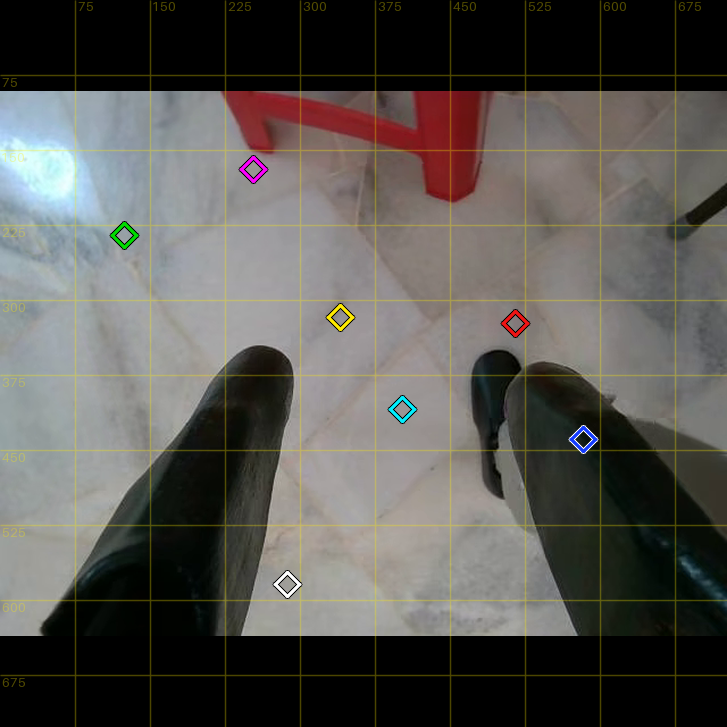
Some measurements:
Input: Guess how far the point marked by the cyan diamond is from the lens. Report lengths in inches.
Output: approximately 26 inches
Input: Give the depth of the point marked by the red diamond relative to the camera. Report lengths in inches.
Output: approximately 25 inches
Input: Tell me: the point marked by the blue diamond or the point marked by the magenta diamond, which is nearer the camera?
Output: the point marked by the blue diamond
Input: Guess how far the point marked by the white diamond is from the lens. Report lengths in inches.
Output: approximately 27 inches
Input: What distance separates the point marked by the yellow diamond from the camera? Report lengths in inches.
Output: approximately 26 inches
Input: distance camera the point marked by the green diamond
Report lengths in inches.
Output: approximately 28 inches
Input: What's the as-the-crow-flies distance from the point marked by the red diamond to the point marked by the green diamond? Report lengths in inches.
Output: approximately 24 inches
